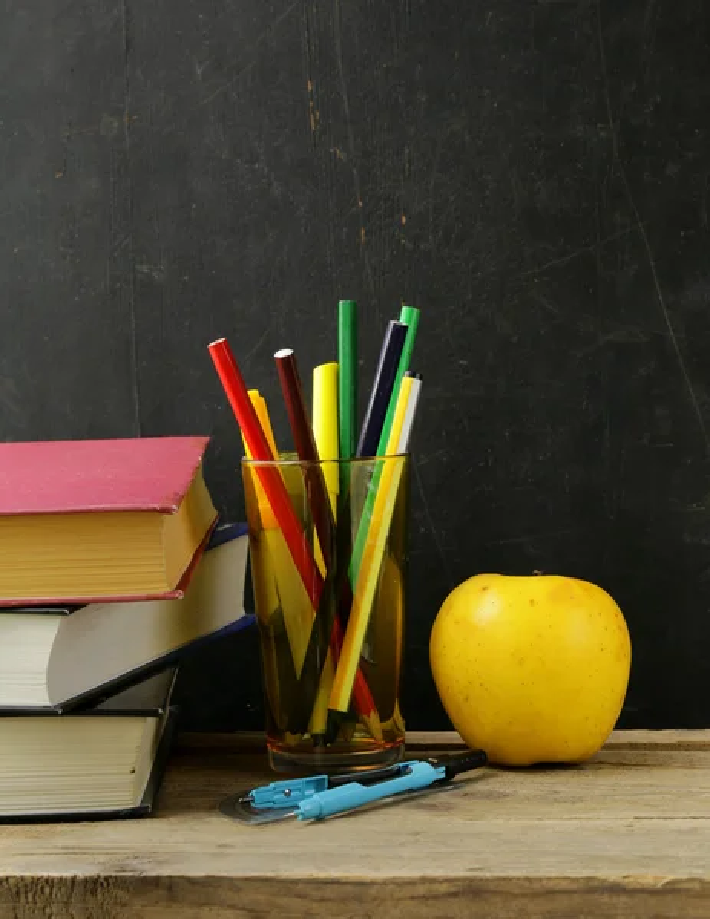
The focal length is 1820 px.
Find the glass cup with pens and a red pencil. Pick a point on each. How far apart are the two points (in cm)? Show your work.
Glass cup with pens: pixel (333, 553), depth ≈ 72.6 cm
Red pencil: pixel (281, 504), depth ≈ 71.7 cm
Offset across the image ≈ 2.8 cm
Depth offset = 72.6 - 71.7 = 0.9 cm
Distance = sqrt(offset across the image^2 + depth offset^2) = sqrt(2.8^2 + 0.9^2) = 2.9 cm
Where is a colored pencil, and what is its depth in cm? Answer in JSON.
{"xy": [318, 507], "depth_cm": 72.0}
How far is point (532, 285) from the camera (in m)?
0.83
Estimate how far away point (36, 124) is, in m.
0.84
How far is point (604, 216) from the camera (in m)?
0.83
